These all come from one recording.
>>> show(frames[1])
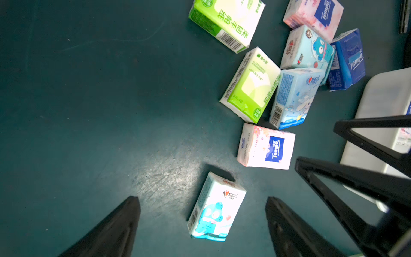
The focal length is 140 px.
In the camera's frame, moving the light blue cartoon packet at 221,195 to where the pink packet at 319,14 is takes 5.0 inches to the right, 8.5 inches up and 0.3 inches forward.
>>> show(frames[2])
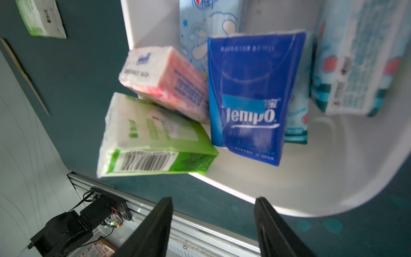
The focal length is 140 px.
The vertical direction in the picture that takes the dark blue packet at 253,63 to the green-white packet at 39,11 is up.
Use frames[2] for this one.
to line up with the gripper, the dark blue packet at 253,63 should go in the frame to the left.
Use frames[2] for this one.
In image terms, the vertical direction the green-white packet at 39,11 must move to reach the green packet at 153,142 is down.
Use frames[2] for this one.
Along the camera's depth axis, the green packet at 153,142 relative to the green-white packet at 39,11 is closer.
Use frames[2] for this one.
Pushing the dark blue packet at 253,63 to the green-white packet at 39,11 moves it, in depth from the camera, farther
